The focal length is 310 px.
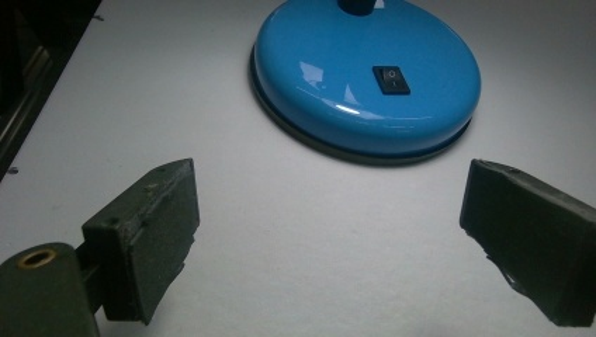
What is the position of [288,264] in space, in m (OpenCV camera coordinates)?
(-0.004, 0.040, 0.126)

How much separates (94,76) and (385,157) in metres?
0.17

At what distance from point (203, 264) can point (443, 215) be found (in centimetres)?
11.3

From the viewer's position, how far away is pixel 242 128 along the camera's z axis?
0.17 m

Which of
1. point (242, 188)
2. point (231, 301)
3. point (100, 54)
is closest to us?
point (231, 301)

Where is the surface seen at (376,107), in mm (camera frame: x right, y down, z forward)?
(39, -31, 152)

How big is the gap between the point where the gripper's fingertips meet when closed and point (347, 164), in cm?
5.1

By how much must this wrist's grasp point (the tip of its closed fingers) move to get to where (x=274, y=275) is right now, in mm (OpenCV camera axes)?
(-19, 41, 12)

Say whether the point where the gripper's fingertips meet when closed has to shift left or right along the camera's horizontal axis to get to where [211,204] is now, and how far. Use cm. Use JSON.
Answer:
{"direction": "left", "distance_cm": 4.9}

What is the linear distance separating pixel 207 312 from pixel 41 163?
0.346 ft

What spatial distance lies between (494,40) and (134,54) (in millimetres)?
273

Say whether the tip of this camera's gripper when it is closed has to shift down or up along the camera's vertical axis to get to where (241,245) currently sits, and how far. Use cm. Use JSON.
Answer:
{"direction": "down", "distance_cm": 3.0}

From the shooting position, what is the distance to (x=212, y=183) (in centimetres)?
14.4

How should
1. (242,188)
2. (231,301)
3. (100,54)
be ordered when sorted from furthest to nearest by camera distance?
(100,54) > (242,188) > (231,301)

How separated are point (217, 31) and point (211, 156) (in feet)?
0.36

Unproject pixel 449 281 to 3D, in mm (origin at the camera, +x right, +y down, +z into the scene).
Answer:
(64, 48, 130)

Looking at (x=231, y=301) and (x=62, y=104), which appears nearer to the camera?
(x=231, y=301)

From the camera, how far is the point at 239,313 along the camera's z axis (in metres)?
0.11

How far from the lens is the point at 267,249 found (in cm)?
12.9

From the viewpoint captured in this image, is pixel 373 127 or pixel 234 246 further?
pixel 373 127

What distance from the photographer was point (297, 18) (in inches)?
7.38

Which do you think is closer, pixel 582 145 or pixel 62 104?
pixel 62 104

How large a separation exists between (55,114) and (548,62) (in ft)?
1.11

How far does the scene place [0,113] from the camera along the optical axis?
101.8 centimetres

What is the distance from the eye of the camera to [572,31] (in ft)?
0.89

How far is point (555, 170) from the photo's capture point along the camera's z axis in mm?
174

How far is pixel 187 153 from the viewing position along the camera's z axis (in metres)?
0.15
